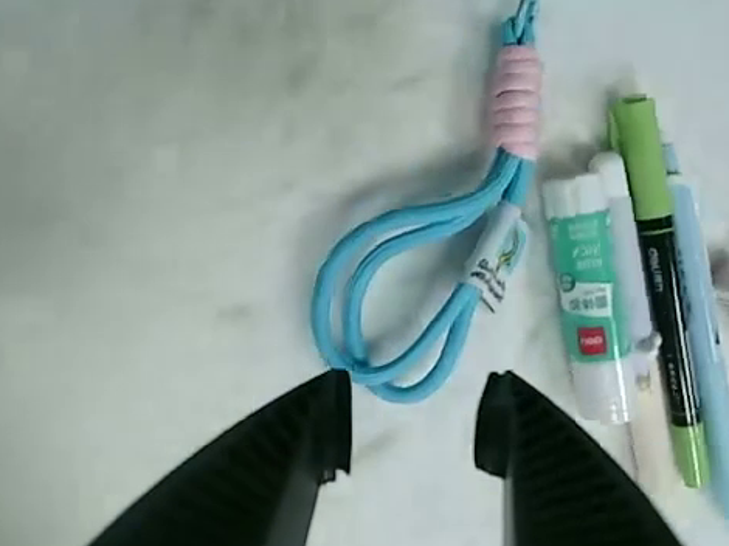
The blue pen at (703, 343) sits 24.2 centimeters from the camera.
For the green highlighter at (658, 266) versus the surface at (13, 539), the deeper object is the green highlighter at (658, 266).
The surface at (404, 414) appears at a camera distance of 22.2 centimeters.
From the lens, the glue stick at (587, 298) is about 22.2 centimeters away.
